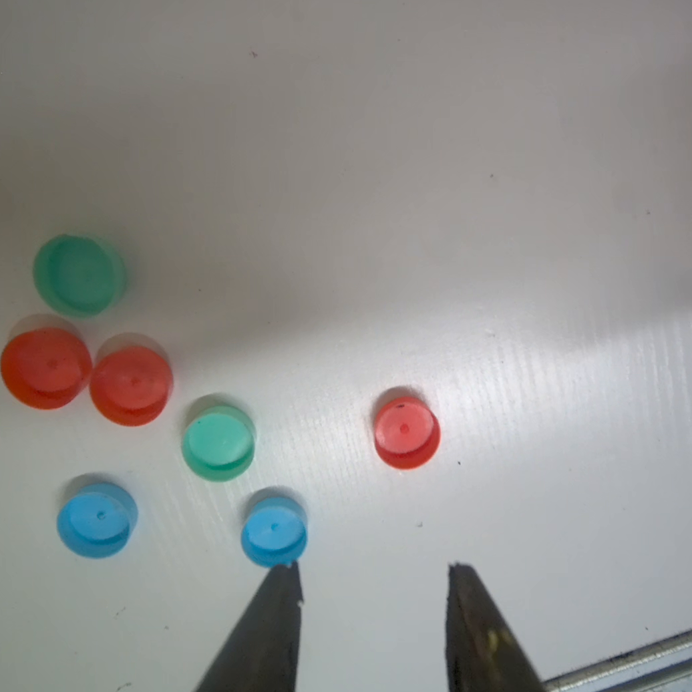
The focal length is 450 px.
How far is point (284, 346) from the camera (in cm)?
16.8
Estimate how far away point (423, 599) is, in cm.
20.0
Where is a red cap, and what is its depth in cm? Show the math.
Position in the image: (43, 357)
Edge pixels: (46, 327), (46, 409)
Size in the image = 409 - 327 = 82 px
Real size ≈ 2.7 cm
Depth = focal length · real size / size in the image = 450 · 2.7 / 82 = 14.8 cm
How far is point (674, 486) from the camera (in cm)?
20.1
